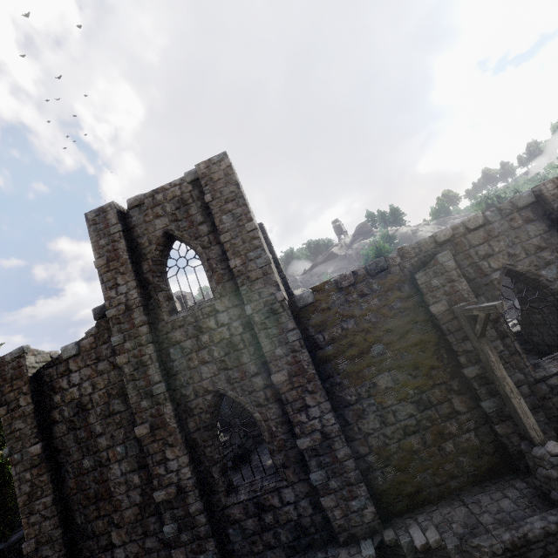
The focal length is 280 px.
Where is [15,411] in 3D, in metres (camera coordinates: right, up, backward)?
(-9.12, -4.57, -9.65)

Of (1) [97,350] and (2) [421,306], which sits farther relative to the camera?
(1) [97,350]

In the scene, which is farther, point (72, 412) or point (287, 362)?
point (72, 412)

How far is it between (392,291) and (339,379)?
10.8 feet

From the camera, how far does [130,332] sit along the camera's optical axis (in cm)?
952

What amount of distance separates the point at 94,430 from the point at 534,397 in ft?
44.6

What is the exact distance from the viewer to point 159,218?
416 inches

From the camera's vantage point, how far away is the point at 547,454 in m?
6.35

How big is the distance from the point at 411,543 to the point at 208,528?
18.2 ft

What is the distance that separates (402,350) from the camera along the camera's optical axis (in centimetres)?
869

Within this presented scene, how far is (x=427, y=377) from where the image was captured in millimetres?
8477

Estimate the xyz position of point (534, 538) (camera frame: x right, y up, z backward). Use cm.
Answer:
(541, -549, -590)

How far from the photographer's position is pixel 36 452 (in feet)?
30.3

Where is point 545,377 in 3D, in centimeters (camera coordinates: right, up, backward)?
(772, -287, -809)

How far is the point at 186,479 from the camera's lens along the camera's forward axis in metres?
8.49

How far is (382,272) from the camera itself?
9180mm

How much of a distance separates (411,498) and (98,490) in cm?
979

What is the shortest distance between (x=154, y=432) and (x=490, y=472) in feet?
32.7

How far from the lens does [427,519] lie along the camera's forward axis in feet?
24.5

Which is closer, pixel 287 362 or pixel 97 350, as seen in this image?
pixel 287 362

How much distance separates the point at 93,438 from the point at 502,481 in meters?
12.5
